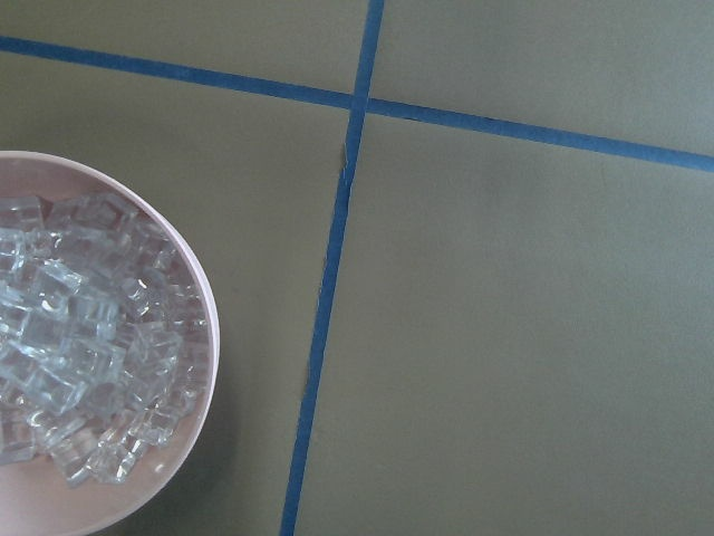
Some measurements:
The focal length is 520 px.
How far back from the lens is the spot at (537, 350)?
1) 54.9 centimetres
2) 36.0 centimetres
2

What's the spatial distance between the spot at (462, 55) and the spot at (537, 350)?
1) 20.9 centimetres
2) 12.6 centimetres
1

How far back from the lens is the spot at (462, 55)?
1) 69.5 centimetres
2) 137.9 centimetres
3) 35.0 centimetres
3

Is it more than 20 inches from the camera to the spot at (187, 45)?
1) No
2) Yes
1

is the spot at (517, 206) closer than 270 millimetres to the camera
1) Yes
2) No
2

